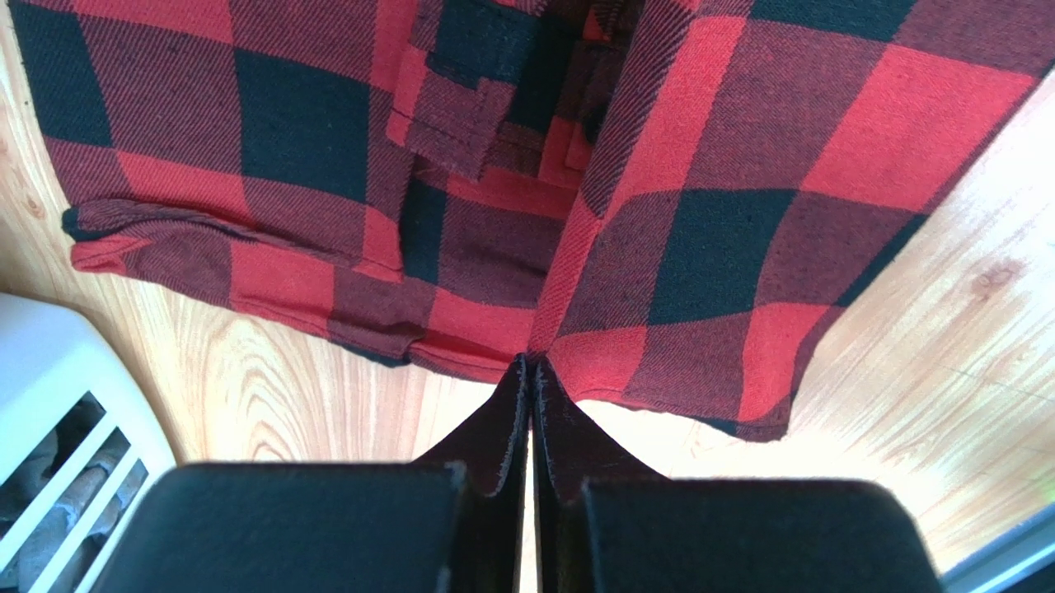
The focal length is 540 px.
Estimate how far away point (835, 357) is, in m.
0.207
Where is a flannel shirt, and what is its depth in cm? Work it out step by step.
Location: (743, 235)
Edges: (63, 220), (924, 220)
Size in pixels = 924 − 63 = 861 px
True size ≈ 28.4 cm
Depth = focal length × true size ÷ size in pixels = 540 × 28.4 ÷ 861 = 17.8 cm
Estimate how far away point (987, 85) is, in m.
0.141
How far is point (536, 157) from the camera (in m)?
0.159
